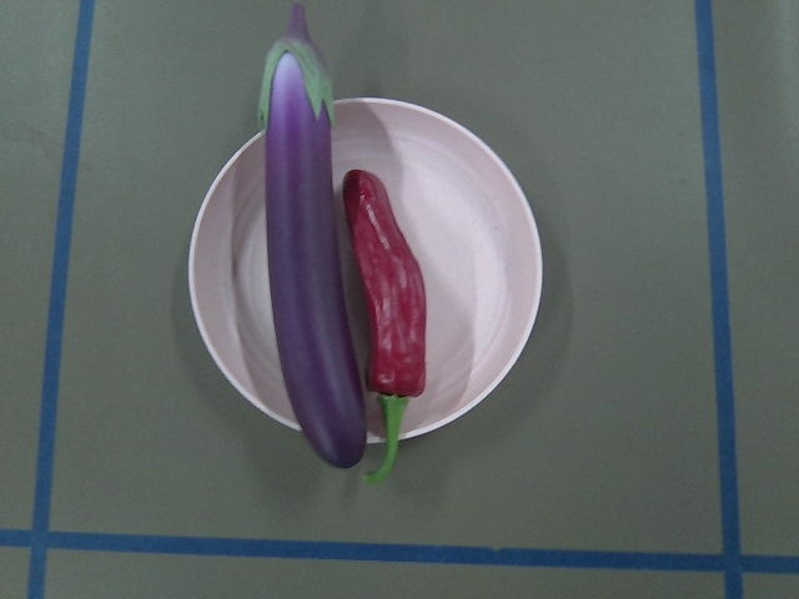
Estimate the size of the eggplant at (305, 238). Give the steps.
Real size ≈ 22.6 cm
Edges: (284, 35), (329, 463)
Apparent size = √((329 - 284)² + (463 - 35)²) = 430 px
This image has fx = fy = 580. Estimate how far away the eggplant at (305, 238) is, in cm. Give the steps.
Depth = focal length × real size / apparent size = 580 × 22.6 / 430 = 30.5 cm
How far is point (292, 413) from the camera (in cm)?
32.0
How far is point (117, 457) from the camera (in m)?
0.347
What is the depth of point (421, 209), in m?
0.353
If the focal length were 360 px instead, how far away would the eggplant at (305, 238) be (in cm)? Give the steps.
Depth = focal length × real size / apparent size = 360 × 22.6 / 430 = 18.9 cm
